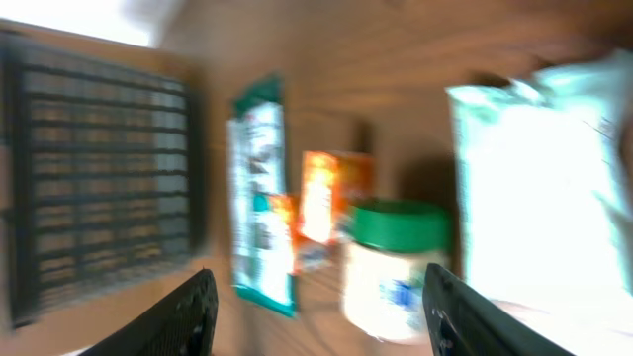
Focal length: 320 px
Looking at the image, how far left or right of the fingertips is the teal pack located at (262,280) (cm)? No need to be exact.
Left 7cm
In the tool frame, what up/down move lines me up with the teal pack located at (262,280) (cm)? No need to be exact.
Down 23cm
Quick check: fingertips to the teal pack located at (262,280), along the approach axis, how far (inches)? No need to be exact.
10in
